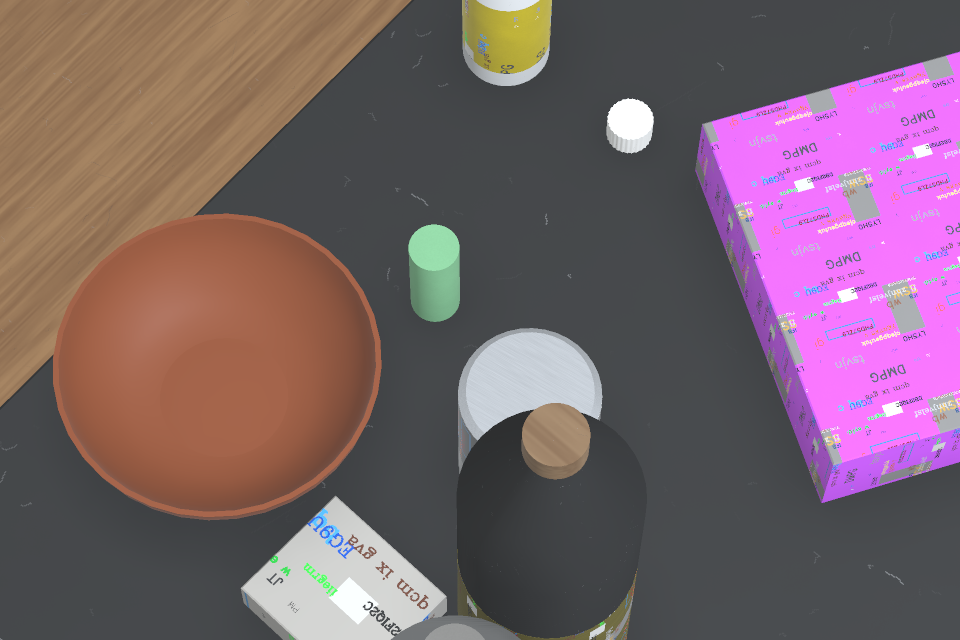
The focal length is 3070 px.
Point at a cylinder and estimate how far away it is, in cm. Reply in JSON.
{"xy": [434, 272], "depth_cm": 164.2}
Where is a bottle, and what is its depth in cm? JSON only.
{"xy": [550, 527], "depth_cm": 137.5}
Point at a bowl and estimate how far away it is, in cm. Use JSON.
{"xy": [217, 366], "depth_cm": 168.8}
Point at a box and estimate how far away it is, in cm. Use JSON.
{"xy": [340, 583], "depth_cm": 161.4}
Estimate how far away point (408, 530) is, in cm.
165.4
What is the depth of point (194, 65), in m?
2.710
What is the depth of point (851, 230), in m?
1.660
